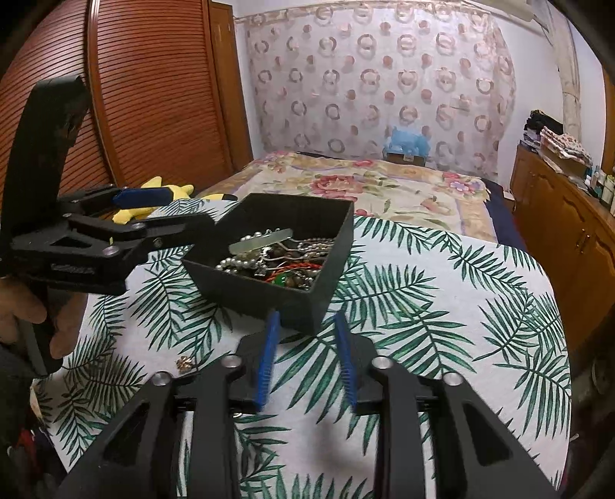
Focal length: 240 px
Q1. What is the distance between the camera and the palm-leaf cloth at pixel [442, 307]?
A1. About 7.5 inches.

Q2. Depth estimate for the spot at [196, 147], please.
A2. About 41.7 inches.

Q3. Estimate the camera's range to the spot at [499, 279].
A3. About 7.9 inches.

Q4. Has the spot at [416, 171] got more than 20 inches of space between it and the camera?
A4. Yes.

